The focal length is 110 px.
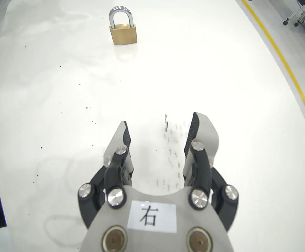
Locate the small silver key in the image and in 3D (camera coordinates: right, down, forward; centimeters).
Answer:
(166, 122), at (2.0, 0.6, 18.5)

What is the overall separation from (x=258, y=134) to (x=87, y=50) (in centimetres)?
35.5

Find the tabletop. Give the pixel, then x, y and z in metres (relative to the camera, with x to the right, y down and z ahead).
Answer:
[214, 59], at (0.121, -0.119, 0.226)

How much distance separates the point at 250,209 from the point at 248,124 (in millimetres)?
140

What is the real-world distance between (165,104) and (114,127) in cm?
9.1

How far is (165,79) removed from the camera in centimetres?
20.6

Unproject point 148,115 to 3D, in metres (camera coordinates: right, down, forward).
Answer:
(-0.009, -0.006, 0.186)

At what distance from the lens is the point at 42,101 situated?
0.594ft

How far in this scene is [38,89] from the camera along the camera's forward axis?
18.5 cm

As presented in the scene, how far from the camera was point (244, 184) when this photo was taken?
0.566ft

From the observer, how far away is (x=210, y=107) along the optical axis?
7.84 inches

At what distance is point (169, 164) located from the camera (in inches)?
6.67

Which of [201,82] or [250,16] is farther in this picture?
[250,16]

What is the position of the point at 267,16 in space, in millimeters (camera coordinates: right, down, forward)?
(1693, -1533, 1490)

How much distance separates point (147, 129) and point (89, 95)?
0.115m

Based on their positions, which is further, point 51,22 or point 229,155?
point 51,22

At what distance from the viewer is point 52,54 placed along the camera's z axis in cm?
20.3

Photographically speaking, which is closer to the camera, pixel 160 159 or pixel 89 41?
pixel 160 159

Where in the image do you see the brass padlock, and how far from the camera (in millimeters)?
[123,33], 196 millimeters

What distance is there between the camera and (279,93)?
0.225 meters

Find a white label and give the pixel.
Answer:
(152, 217)
